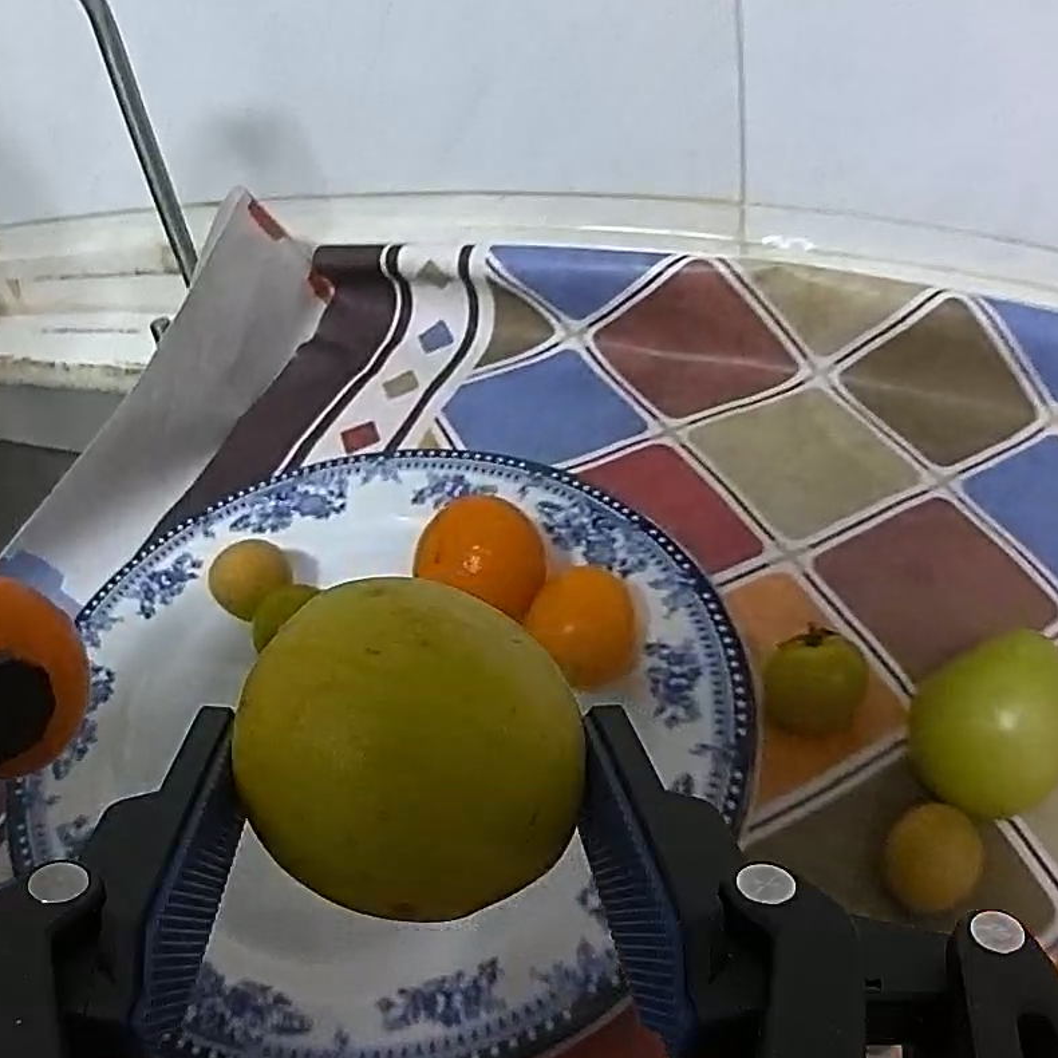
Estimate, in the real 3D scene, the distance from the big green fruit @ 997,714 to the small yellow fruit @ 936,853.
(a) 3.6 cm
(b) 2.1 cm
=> (a)
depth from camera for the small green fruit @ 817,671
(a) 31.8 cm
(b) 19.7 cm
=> (b)
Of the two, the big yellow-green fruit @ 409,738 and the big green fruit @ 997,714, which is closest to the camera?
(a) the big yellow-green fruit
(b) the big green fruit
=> (a)
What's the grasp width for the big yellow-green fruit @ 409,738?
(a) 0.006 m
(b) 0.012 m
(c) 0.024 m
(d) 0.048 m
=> (d)
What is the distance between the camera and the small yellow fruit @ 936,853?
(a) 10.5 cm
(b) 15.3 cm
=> (b)
